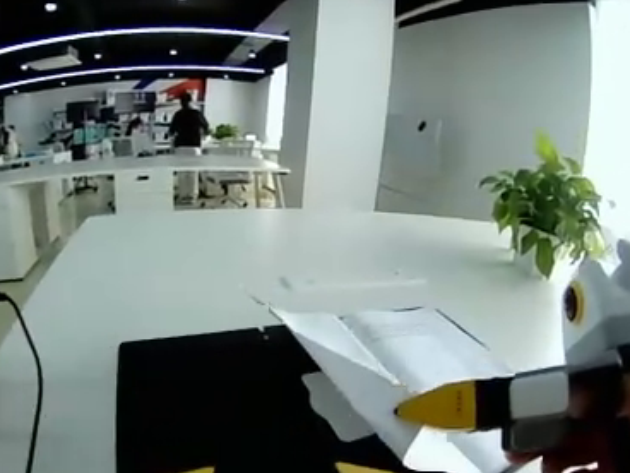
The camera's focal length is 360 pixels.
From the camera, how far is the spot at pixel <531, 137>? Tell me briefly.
From where the picture was taken, the spot at pixel <531, 137> is about 244.3 centimetres away.
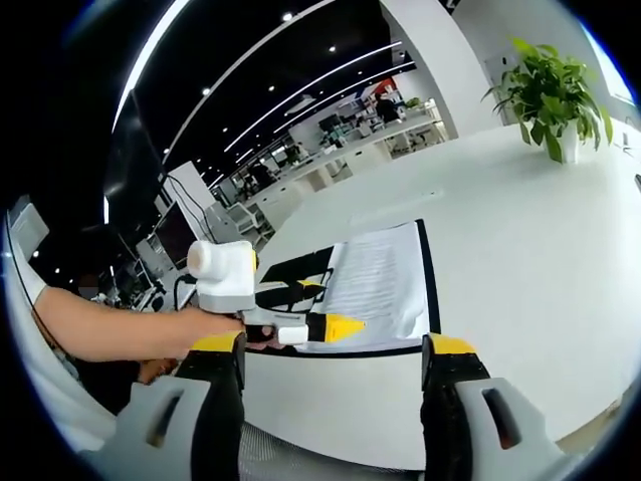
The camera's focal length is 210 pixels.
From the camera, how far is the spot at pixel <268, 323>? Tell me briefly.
From where the picture was taken, the spot at pixel <268, 323> is about 20.9 centimetres away.
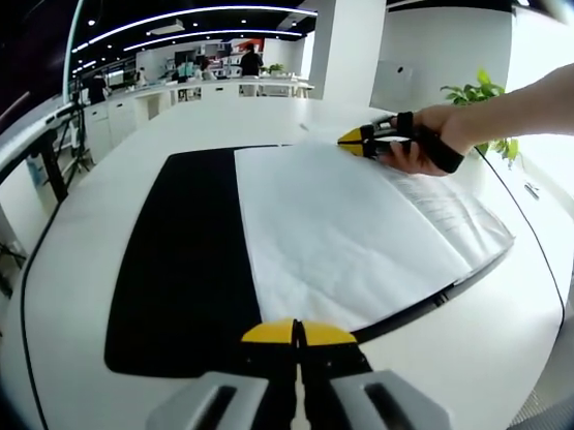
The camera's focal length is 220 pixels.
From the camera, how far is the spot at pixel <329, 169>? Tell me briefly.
From where the picture was taken, the spot at pixel <329, 169> is about 28.2 centimetres away.
